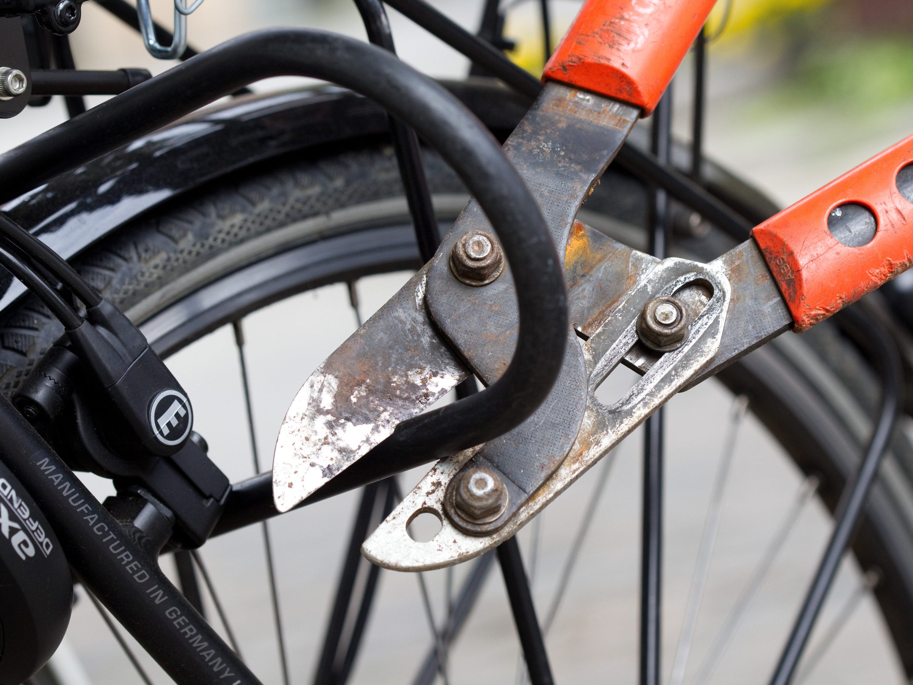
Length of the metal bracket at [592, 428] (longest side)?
I'd put the metal bracket at [592, 428] at 11.0 centimetres.
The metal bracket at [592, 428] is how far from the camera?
It's roughly 33.4 centimetres from the lens.
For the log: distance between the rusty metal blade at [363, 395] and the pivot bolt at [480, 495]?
Around 3.7 centimetres.
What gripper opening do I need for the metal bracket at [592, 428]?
2.8 centimetres or so.
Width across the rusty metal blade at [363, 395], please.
It's about 2.3 centimetres across.
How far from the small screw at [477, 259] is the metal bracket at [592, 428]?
My estimate is 5.1 centimetres.
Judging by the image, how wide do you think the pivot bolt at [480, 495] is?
About 1.3 centimetres.
